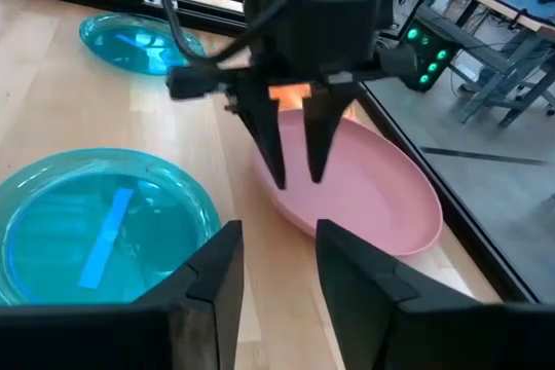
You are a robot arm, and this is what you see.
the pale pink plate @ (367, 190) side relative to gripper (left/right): Right.
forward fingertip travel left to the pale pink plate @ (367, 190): 24.2 centimetres.
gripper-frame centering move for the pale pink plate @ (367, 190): 12.1 centimetres to the right, 7.6 centimetres down.
